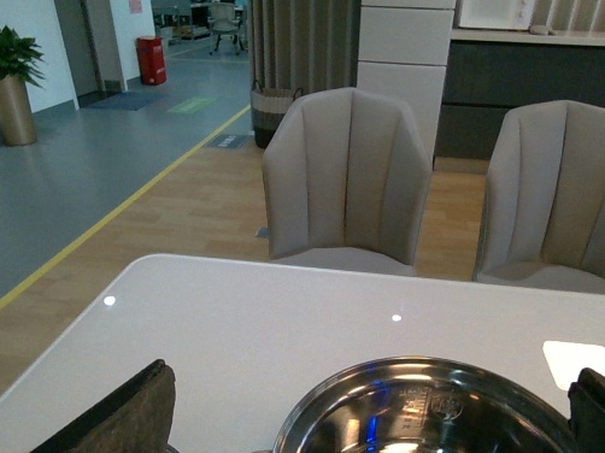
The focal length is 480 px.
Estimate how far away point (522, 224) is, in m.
1.39
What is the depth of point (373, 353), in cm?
65.7
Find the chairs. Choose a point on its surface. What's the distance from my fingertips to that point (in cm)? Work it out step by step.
Where the fingertips would meet: pixel (367, 379), depth: about 10.2 cm
Chairs: pixel (347, 177), depth: about 145.1 cm
Ahead = object depth - fingertip depth = 145.1 - 10.2 = 134.9 cm
Right of the fingertips: about 5.8 cm
Down from the fingertips: about -32.4 cm
Distance = sqrt(ahead^2 + right^2 + down^2) = sqrt(134.9^2 + 5.8^2 + (-32.4)^2) = 138.9 cm
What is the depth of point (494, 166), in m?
1.30
